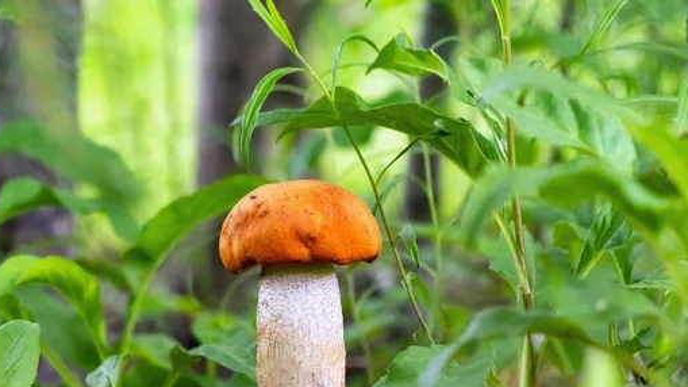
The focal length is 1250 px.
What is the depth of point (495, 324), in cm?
47.9
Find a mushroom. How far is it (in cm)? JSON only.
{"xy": [298, 286], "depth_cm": 67.0}
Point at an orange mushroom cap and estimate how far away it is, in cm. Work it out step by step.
Pixel: (299, 228)
Edge pixels: (220, 232), (377, 223)
Size in pixels = √((377 − 220)² + (232 − 223)²) = 157 px
True size ≈ 8.0 cm
Depth = focal length × true size ÷ size in pixels = 1250 × 8.0 ÷ 157 = 63.7 cm
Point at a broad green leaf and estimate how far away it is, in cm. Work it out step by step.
Pixel: (391, 119)
Edge pixels: (261, 114), (491, 144)
Size in pixels = √((491 − 261)² + (144 − 114)²) = 232 px
True size ≈ 11.1 cm
Depth = focal length × true size ÷ size in pixels = 1250 × 11.1 ÷ 232 = 59.8 cm
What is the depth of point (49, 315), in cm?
81.8
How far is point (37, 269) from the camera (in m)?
0.708
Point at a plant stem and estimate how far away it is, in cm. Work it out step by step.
Pixel: (379, 203)
Edge pixels: (298, 54), (433, 341)
Size in pixels = √((433 − 298)² + (341 − 54)²) = 317 px
True size ≈ 16.1 cm
Depth = focal length × true size ÷ size in pixels = 1250 × 16.1 ÷ 317 = 63.5 cm
